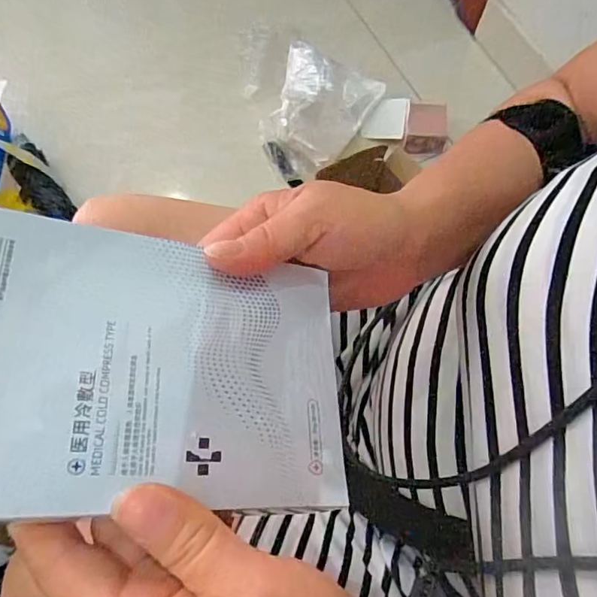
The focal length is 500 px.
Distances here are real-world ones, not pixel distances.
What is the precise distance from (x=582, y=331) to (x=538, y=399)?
0.115 feet

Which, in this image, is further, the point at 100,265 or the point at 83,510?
the point at 100,265

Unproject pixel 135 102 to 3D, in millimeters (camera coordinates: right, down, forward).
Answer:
(-326, -393, 1021)

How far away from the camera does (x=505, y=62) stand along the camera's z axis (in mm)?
1121

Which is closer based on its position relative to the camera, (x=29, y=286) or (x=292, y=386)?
(x=29, y=286)

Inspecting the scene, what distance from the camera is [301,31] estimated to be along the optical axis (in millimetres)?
1125

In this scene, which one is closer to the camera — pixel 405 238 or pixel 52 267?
pixel 52 267

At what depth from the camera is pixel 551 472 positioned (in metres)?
0.206

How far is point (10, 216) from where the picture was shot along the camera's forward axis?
200 mm

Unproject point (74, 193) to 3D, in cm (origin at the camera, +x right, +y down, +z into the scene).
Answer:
(-42.6, -19.9, 96.8)

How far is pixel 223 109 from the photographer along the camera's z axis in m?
1.036

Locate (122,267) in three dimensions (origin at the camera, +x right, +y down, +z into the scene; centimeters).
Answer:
(-7.5, -1.3, 21.4)

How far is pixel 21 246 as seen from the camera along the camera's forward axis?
20.0cm

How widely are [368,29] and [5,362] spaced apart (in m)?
1.171

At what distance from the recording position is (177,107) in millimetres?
1024

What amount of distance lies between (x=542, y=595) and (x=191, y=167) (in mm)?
936

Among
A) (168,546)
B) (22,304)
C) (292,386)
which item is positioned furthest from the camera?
(292,386)

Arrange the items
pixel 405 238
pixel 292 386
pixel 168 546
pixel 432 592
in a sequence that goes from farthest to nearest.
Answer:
pixel 432 592
pixel 405 238
pixel 292 386
pixel 168 546

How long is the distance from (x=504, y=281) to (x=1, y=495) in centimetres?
22.1

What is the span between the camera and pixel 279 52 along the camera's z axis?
109.3 centimetres

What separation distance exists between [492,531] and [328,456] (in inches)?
3.38

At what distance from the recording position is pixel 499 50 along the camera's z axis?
1113 mm

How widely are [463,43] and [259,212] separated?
1069 mm
